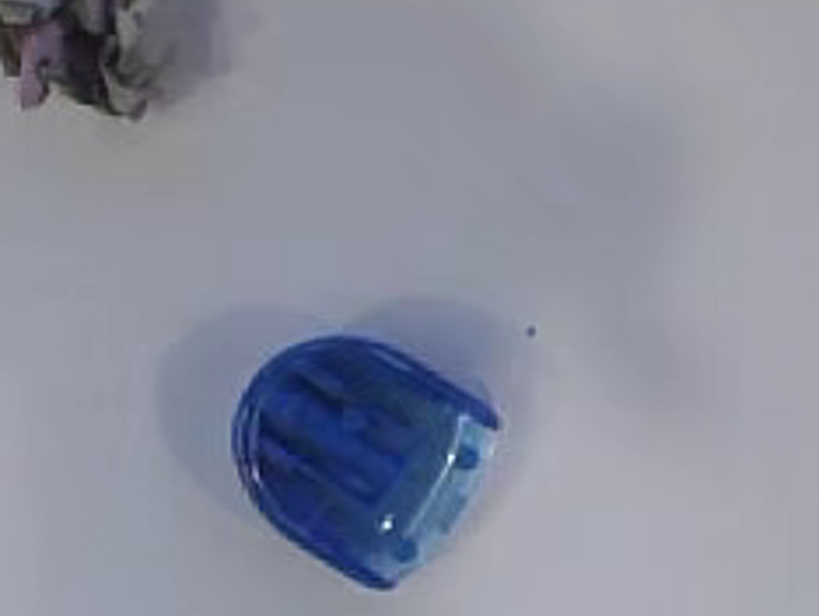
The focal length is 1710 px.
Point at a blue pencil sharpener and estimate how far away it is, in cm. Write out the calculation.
Location: (358, 446)
Edge pixels: (250, 389), (461, 516)
Size in the image = √((461 - 250)² + (516 - 389)²) = 246 px
True size ≈ 4.0 cm
Depth = focal length × true size / size in the image = 1710 × 4.0 / 246 = 27.8 cm
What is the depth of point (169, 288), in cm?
29.9
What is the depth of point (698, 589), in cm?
28.9
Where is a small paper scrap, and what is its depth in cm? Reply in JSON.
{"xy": [54, 8], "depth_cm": 27.7}
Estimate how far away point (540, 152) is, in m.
0.286
